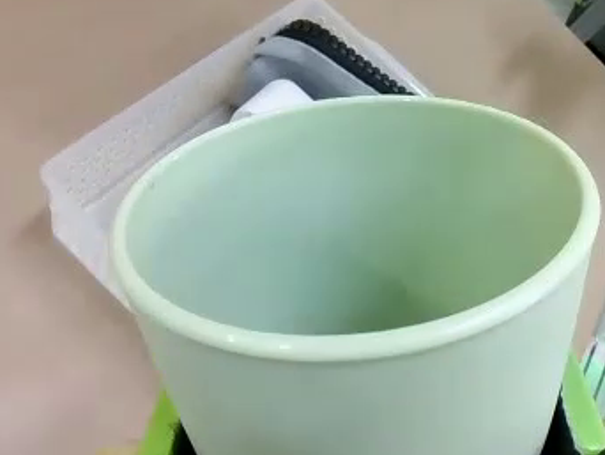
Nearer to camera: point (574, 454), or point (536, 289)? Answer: Point (536, 289)
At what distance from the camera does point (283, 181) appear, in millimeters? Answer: 128 millimetres
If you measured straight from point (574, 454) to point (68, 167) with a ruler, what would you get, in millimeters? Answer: 330 millimetres
